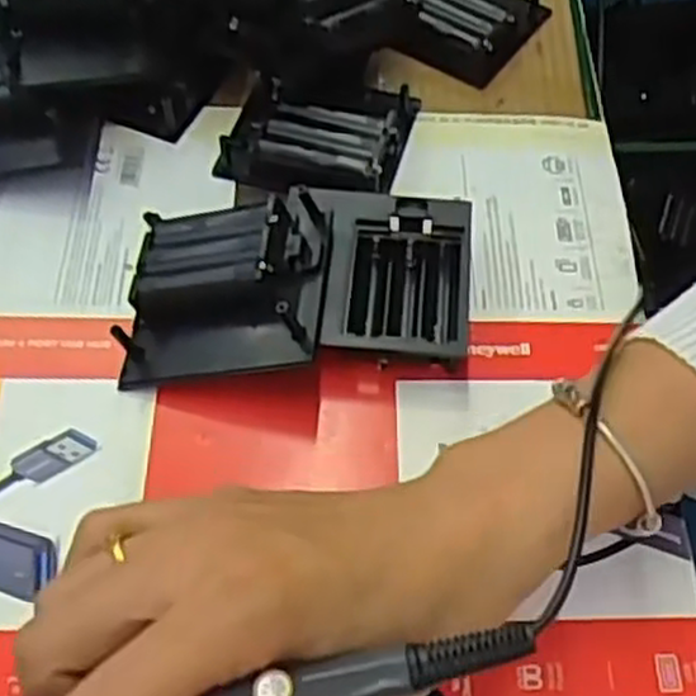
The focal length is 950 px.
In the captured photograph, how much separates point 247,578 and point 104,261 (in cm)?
22.5

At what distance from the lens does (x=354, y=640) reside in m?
0.234

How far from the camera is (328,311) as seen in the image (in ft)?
1.216

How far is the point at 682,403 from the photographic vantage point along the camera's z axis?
0.300 metres

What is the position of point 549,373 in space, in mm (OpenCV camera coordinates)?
(83, 10, 384)

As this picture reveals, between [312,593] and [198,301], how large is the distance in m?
0.173

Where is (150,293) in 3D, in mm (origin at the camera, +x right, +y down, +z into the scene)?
(-77, -21, 382)

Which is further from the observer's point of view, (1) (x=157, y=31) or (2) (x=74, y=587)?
(1) (x=157, y=31)

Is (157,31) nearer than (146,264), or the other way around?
(146,264)

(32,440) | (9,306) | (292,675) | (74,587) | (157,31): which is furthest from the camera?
(157,31)

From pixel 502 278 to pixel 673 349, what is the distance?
112 mm

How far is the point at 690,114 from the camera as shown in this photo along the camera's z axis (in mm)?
1114

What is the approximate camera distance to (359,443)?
1.203 ft

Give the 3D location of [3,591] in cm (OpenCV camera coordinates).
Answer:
(-11.7, 8.3, 33.2)

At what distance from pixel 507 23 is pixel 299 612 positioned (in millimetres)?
356

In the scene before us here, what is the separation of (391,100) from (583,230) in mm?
122

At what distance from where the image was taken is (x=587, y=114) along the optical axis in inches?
18.69

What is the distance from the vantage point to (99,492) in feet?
1.155

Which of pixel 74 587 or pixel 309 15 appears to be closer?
pixel 74 587

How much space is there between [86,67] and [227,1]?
0.230 feet

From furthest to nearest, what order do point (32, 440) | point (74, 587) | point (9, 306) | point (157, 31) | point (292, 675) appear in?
point (157, 31) > point (9, 306) > point (32, 440) > point (74, 587) > point (292, 675)

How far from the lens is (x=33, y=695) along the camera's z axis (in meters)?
0.241

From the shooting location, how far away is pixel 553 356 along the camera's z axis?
1.281ft
